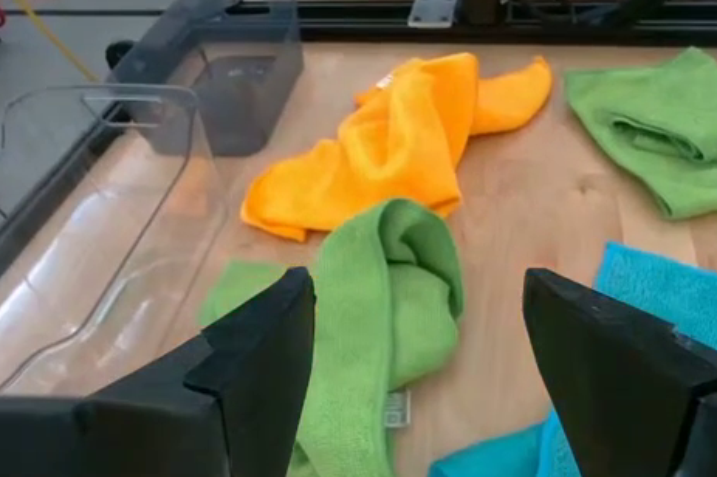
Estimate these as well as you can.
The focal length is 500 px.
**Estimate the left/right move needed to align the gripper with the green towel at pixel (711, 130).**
25.7 cm right to line up with the green towel at pixel (711, 130).

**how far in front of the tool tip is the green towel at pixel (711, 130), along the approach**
29.6 cm more.

